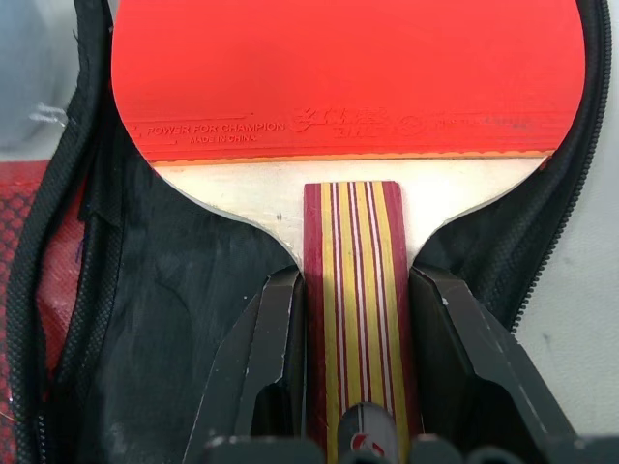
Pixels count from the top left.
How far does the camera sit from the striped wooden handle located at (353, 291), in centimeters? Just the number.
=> 8.6
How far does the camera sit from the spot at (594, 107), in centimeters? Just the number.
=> 12.4
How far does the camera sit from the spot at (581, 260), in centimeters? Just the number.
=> 11.2
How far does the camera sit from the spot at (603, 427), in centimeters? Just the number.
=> 10.0
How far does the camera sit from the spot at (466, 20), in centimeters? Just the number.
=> 11.2
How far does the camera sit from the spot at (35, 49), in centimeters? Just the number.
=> 14.7
